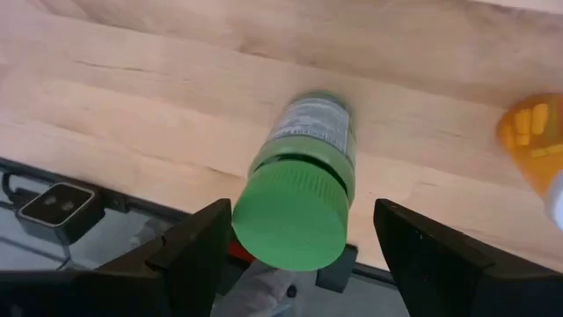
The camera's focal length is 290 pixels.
Q1. Would a block dropped immediately to the image-left of the large white cap at (554, 197) crowd the space between the large white cap at (554, 197) and the green cap at (290, 217)?
[a] no
[b] yes
A1. b

Q2. To make space for a caption beside the orange bottle at (530, 126), away from the green cap at (290, 217), should the image be padded on the left or right edge?
[a] left
[b] right
A2. b

Q3. After applying np.flipud to the image, which would appear lower, the orange bottle at (530, 126) or the large white cap at (554, 197)?
[a] the orange bottle
[b] the large white cap
A3. a

Q4. Suppose someone nudged the large white cap at (554, 197) closer to the gripper. In the camera's view, would it shift right or left?
[a] right
[b] left
A4. b

